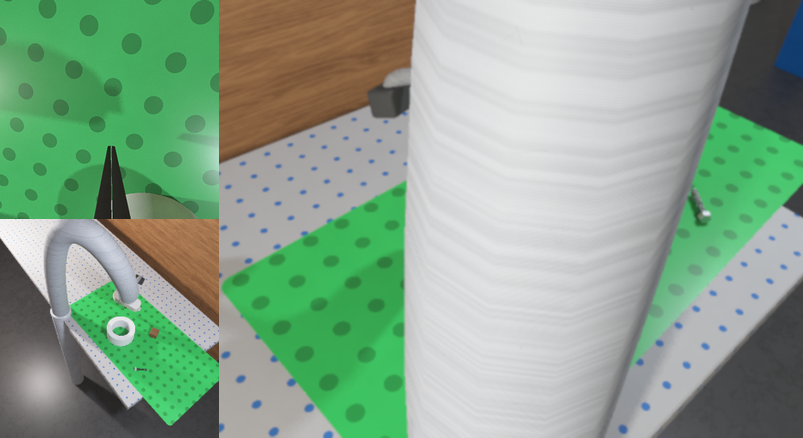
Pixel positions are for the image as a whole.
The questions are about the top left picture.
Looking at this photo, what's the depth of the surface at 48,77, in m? I'd say 0.149 m.
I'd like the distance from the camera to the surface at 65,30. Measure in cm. Somewhere near 13.7 cm.
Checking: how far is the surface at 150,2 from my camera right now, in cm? I'd say 12.2 cm.
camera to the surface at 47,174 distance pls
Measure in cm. The camera is 17.6 cm from the surface at 47,174.
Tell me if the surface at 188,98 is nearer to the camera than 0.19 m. yes
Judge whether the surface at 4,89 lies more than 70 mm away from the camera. yes
